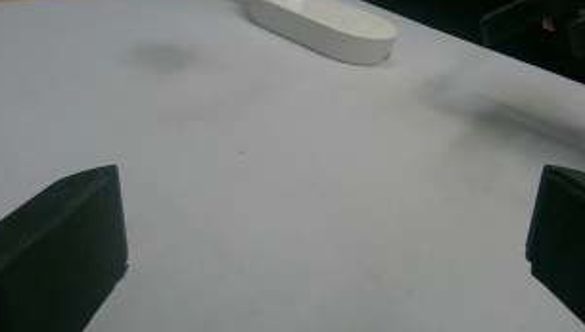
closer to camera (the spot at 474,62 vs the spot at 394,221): The spot at 394,221
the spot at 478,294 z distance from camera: 21 cm
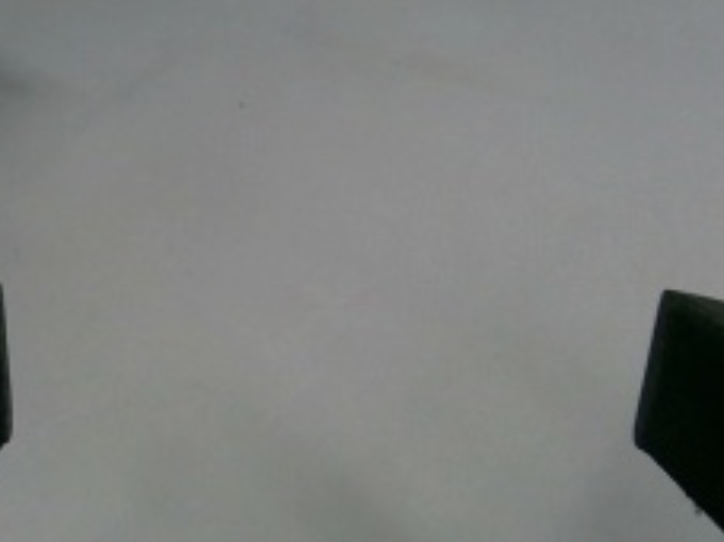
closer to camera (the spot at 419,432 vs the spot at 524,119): The spot at 419,432
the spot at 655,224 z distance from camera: 21 cm
